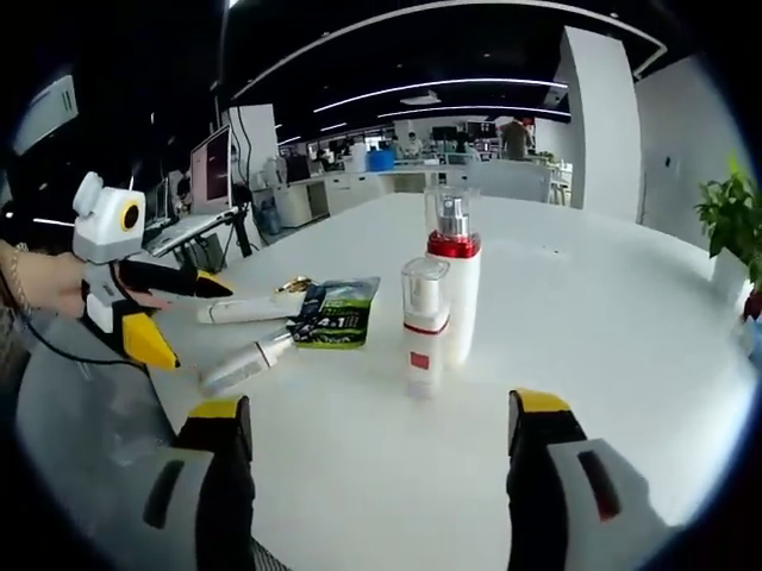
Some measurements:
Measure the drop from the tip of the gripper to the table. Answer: 0.079 m
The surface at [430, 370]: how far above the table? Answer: 0.044 m
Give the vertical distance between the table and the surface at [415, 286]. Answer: 0.111 m
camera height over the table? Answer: 0.190 m
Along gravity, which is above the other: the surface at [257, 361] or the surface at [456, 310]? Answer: the surface at [456, 310]
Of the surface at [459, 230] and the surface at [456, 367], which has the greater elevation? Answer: the surface at [459, 230]
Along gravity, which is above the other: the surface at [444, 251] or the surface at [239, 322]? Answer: the surface at [444, 251]
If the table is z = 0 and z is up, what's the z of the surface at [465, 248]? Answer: 0.124 m
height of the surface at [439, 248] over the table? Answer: 0.122 m
